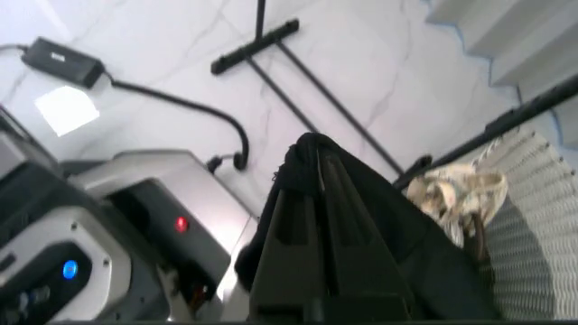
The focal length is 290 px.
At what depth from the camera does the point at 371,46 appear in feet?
3.941

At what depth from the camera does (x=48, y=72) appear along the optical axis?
0.906 meters

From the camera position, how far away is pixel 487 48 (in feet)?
3.921

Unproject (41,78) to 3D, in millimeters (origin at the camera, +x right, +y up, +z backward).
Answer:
(-786, 268, -921)

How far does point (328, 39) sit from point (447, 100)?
53.9 cm

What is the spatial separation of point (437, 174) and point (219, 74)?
80.2 centimetres

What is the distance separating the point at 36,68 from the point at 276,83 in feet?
2.506

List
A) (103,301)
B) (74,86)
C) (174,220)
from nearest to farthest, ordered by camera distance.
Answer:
(103,301), (174,220), (74,86)

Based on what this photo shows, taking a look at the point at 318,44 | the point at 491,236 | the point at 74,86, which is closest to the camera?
the point at 491,236

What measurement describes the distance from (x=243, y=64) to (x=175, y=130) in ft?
1.136

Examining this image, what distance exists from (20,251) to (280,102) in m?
0.822

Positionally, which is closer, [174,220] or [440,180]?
[440,180]

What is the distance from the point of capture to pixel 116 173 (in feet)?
2.032

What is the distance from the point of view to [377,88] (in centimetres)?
113.5

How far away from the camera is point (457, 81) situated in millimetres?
1210

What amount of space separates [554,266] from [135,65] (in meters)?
1.275

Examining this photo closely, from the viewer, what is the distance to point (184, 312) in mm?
368

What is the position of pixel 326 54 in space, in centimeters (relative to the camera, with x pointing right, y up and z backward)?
(15.3, 42.3, -115.0)

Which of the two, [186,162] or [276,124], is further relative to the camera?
[276,124]

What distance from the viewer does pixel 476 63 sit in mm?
1254

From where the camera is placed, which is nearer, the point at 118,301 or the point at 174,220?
the point at 118,301

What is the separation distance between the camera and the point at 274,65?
3.573 feet

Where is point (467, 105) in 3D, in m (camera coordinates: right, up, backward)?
(0.727, 0.231, -1.176)
